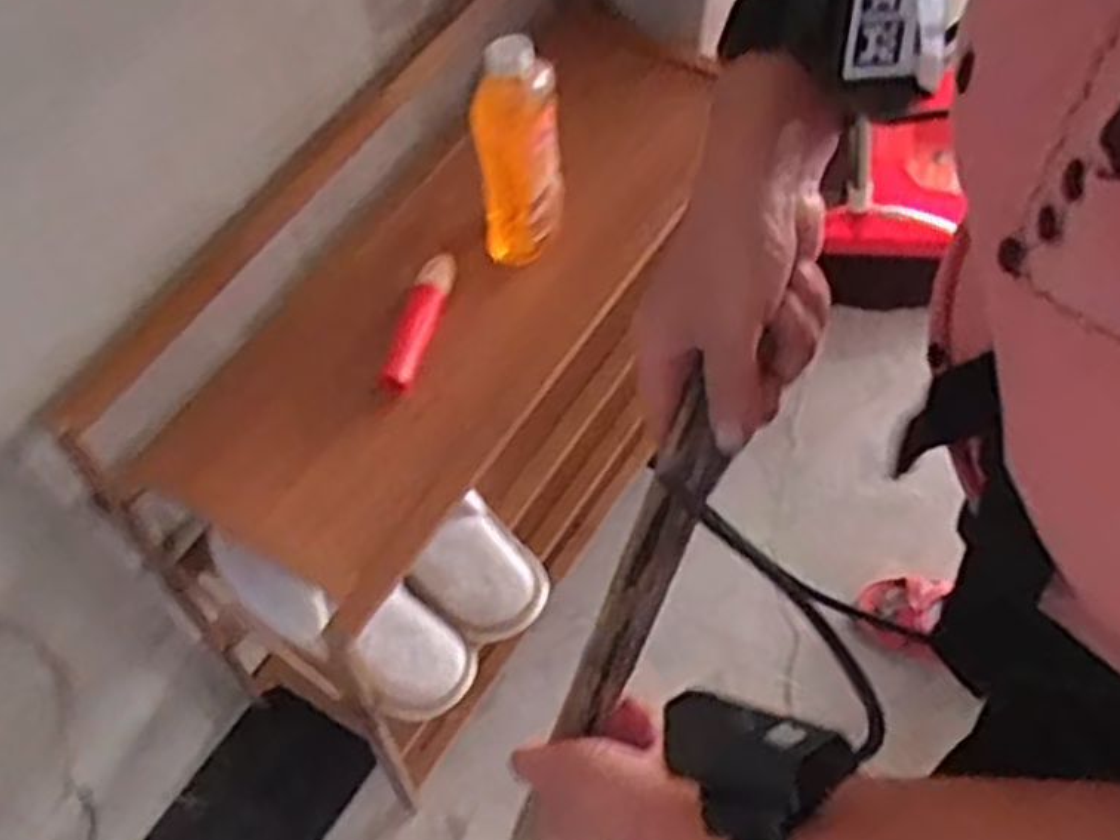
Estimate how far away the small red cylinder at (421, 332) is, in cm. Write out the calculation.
Edge pixels: (445, 254), (388, 392)
True size ≈ 11.9 cm
Size in pixels = √((445 - 388)² + (392 - 254)²) = 149 px
Focal length ≈ 1040 px
Depth = focal length × true size / size in pixels = 1040 × 11.9 / 149 = 83.1 cm
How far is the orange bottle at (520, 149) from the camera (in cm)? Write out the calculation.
Edge pixels: (508, 34), (524, 266)
True size ≈ 18.4 cm
Size in pixels = √((524 - 508)² + (266 - 34)²) = 233 px
Depth = focal length × true size / size in pixels = 1040 × 18.4 / 233 = 82.1 cm
